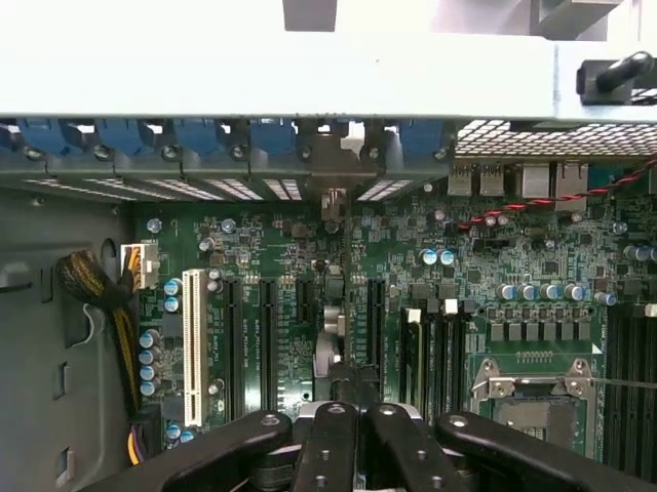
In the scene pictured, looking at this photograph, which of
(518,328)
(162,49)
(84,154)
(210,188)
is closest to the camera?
(162,49)

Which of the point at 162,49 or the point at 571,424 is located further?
the point at 571,424

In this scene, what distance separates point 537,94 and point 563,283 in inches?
7.47

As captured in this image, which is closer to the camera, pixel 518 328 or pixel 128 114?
pixel 128 114

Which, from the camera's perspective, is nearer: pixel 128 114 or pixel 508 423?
pixel 128 114

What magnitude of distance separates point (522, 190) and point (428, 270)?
6.6 cm

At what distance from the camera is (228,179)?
14.0 centimetres

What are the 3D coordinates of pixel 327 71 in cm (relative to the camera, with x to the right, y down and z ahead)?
(0.0, -3.6, 8.1)

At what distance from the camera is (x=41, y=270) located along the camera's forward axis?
16.0 cm

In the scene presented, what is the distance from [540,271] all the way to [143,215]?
233 mm

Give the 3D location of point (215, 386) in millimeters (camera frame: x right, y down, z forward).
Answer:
(-63, 76, 225)

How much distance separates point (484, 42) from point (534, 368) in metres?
0.214

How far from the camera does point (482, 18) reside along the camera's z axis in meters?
0.245

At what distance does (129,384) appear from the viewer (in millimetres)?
224

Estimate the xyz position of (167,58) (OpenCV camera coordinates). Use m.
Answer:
(-0.032, -0.038, 0.079)

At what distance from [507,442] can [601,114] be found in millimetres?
74

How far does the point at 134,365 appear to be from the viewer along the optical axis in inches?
8.81

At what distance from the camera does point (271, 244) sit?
0.760ft

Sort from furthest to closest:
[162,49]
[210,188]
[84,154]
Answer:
[210,188] → [84,154] → [162,49]

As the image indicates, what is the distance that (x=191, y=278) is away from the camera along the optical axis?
21.9cm

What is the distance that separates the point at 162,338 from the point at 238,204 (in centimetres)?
8.8

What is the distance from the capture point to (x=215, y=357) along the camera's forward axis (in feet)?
0.759

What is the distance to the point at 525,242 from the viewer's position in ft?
0.775
